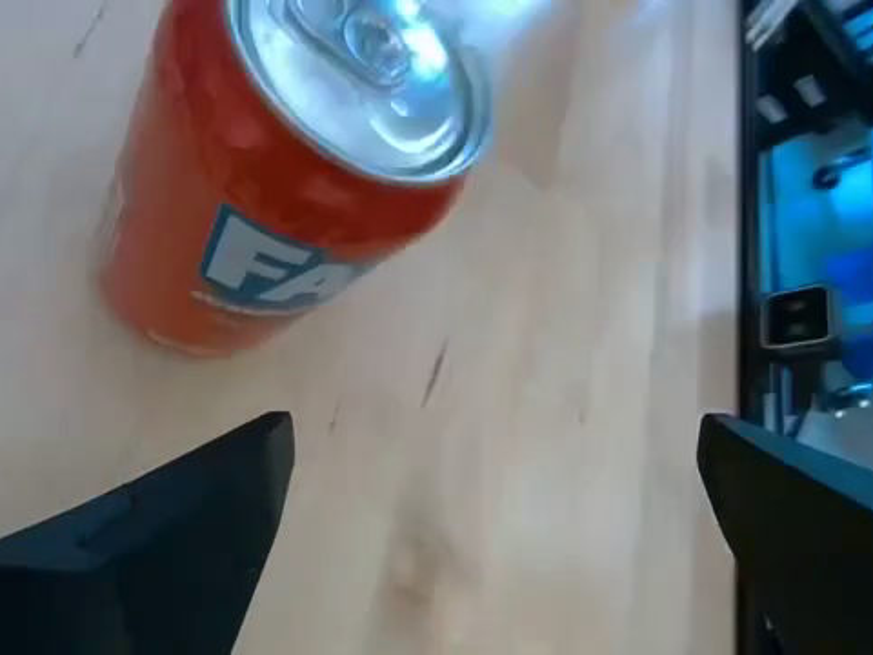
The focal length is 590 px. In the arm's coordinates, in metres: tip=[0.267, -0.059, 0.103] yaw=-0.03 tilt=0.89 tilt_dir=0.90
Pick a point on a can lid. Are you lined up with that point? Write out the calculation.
Can lid: at (359, 71)
Spot straight below the gripper: (269, 478)
Error right in the picture ≈ -0.036 m (measured in the arm's xy plane; from this camera angle, the point appears right of the landing spot)
Error up in the picture ≈ 0.060 m
Picture right, in the arm's axes = (cos(yaw), sin(yaw)) = (cos(-0.03), sin(-0.03)) = (1.000, -0.030)
Picture up, in the arm's axes = (-sin(yaw), cos(yaw)) = (0.030, 1.000)
Move = error right × picture right + error up × picture up = -0.036 × (1.000, -0.030) + 0.060 × (0.030, 1.000) = (-0.034, 0.061) m
Goal = tip + move = (0.267, -0.059) + (-0.034, 0.061) = (0.233, 0.002) m
Distance to move = √((-0.034)² + 0.061²) = 0.070 m
Lined up (within 0.02 m)? 0.070 ≥ 0.02, so no
